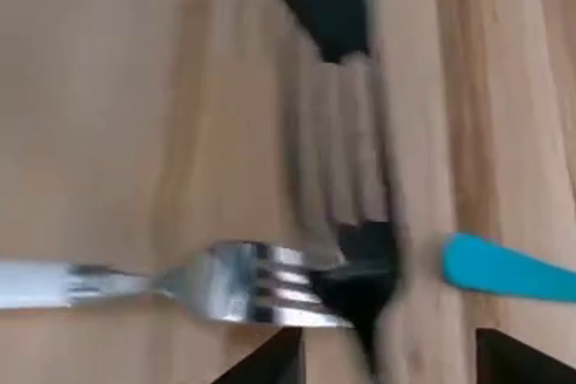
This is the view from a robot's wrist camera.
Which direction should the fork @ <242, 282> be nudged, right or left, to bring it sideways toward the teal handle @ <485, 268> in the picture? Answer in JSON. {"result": "right"}
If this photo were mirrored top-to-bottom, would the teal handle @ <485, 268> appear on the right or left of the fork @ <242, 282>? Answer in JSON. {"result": "right"}
